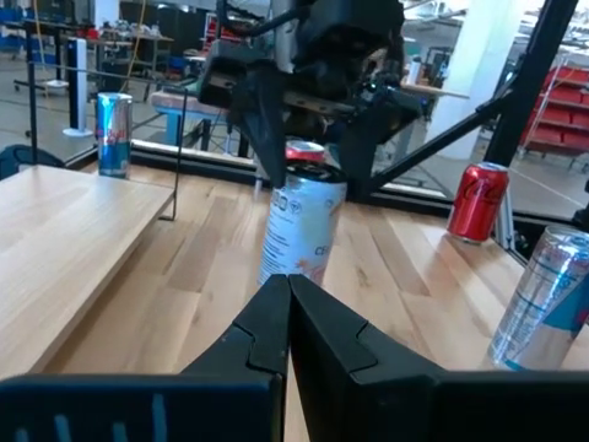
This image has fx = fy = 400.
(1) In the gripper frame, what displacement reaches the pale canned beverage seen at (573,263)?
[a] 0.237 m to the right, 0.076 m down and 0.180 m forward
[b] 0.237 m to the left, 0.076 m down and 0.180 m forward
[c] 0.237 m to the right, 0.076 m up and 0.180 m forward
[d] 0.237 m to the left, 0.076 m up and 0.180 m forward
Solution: [a]
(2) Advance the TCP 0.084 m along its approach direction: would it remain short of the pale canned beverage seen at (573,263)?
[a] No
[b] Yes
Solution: [b]
